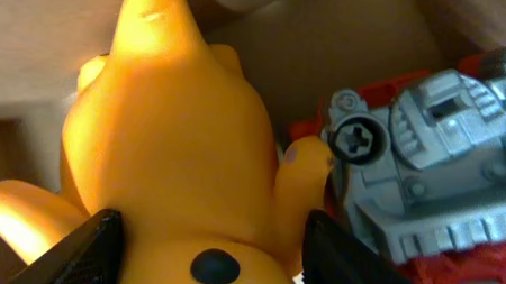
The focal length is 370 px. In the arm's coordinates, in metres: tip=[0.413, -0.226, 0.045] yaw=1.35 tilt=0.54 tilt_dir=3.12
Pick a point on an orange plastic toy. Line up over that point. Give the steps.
Orange plastic toy: pixel (170, 162)
Where the gripper would land: (202, 230)
Gap right in the image ≈ -0.007 m
Gap up in the image ≈ 0.018 m
Image right, in the arm's axes = (cos(yaw), sin(yaw)) = (cos(1.35), sin(1.35)) = (0.219, 0.976)
Image up, in the arm's axes = (-sin(yaw), cos(yaw)) = (-0.976, 0.219)
Move = gap right · image right + gap up · image up = -0.007 · (0.219, 0.976) + 0.018 · (-0.976, 0.219) = (-0.019, -0.003) m
Goal = tip + move = (0.413, -0.226) + (-0.019, -0.003) = (0.394, -0.229) m
Distance to move = √((-0.019)² + (-0.003)²) = 0.019 m
Already lined up (within 0.02 m)? 0.019 < 0.02, so yes
